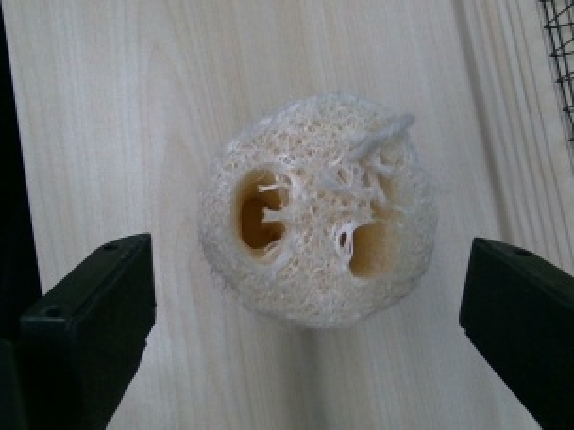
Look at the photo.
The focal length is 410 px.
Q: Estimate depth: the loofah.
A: 0.107 metres
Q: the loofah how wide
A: 0.061 metres
